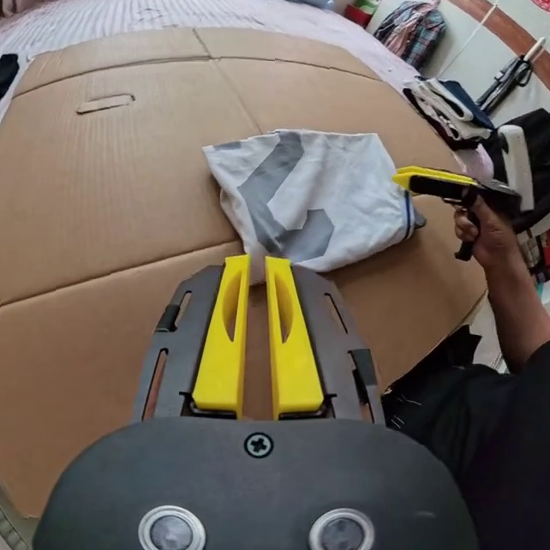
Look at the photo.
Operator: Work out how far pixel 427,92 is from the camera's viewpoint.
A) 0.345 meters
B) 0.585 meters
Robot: B
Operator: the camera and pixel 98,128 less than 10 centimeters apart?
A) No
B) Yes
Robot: A
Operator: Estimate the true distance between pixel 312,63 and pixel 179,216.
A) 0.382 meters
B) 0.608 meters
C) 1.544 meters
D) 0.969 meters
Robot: B
